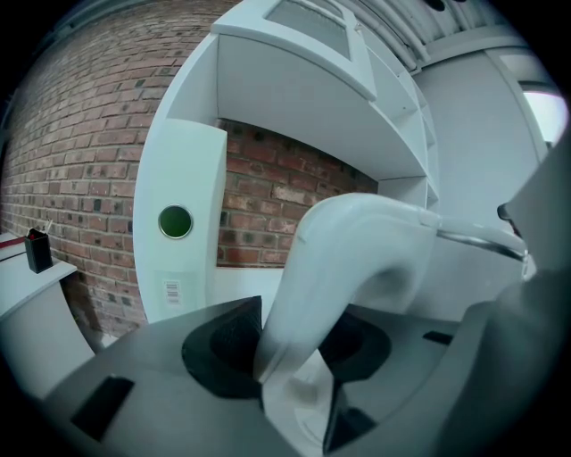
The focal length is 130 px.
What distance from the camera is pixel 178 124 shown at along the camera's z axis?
0.08 meters

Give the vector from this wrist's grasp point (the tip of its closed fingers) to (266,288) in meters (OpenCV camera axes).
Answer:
(-0.066, 0.138, 0.298)

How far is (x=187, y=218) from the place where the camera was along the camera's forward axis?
97mm

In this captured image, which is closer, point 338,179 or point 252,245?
point 252,245

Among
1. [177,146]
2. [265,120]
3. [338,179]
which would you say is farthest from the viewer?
[338,179]

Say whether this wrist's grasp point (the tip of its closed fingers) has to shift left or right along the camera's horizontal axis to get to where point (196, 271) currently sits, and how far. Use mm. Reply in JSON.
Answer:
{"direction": "left", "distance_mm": 89}

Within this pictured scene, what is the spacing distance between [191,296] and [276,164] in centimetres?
45.3

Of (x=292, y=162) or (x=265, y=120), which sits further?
(x=292, y=162)

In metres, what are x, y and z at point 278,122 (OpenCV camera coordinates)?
(-0.016, -0.295, 0.316)

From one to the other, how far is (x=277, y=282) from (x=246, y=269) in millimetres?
109

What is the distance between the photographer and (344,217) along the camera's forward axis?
0.176ft

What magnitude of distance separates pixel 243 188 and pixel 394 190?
24.31 inches

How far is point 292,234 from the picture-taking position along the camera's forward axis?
519 mm

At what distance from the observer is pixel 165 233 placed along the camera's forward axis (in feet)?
0.29

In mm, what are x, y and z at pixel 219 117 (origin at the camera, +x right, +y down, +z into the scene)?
(-189, -322, 299)

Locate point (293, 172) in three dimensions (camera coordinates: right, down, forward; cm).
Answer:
(3.5, -21.0, 47.9)

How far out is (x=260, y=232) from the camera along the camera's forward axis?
1.544 ft

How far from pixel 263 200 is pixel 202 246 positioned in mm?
366

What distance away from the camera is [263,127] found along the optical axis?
0.34 meters

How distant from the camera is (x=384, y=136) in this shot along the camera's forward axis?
26.3 centimetres

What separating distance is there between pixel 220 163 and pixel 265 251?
406 mm

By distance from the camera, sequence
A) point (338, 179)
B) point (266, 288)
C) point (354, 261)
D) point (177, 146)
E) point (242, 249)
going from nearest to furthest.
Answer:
point (354, 261)
point (177, 146)
point (266, 288)
point (242, 249)
point (338, 179)

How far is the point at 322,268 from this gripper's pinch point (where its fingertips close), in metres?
0.07

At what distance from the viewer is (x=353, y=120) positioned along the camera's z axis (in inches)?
9.76

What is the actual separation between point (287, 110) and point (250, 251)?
1.436 ft

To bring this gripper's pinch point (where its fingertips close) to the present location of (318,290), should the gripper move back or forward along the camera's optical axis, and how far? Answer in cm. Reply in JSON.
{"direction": "back", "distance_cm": 5.7}
